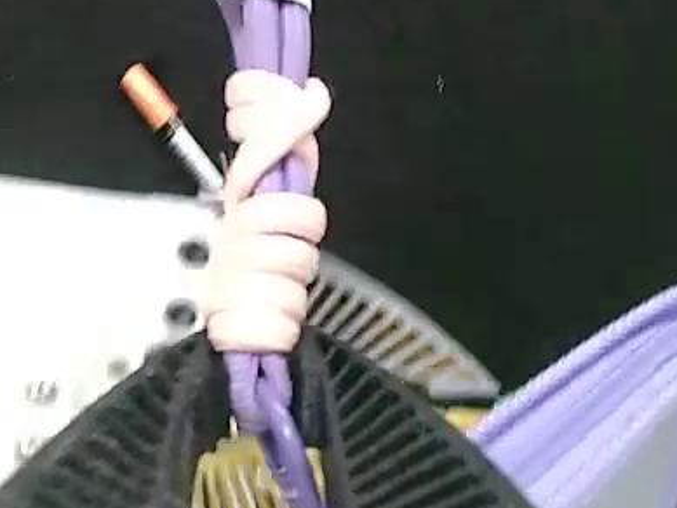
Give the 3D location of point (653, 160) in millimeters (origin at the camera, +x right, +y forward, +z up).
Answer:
(148, 376, 44)

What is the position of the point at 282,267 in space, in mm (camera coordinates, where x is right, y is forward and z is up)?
(-9, 130, -2)

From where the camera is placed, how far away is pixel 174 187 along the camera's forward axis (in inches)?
12.40

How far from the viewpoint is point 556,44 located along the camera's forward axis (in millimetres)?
374

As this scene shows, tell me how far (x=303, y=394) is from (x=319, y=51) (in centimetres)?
24.6

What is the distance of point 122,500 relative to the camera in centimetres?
9.2

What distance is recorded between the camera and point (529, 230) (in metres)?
0.35

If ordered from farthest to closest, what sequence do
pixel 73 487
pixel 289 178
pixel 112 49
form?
pixel 112 49, pixel 289 178, pixel 73 487

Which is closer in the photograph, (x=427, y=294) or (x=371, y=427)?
(x=371, y=427)

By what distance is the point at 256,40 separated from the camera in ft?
0.45

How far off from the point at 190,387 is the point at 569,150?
0.29 m

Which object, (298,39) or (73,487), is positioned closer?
(73,487)

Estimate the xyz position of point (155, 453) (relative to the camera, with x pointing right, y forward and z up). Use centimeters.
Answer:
(-2.3, 10.0, -2.5)

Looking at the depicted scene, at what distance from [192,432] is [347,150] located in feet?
0.80

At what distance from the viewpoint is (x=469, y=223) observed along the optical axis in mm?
347

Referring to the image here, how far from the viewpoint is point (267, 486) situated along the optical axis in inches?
5.84

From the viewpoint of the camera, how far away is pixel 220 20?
0.33 meters

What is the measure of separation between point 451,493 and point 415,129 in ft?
0.87

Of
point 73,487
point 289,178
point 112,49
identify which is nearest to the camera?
point 73,487

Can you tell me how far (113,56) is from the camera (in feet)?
1.04

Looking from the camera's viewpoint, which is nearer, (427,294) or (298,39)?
(298,39)

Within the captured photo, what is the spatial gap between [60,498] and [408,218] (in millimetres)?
260

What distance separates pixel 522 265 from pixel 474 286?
0.03m
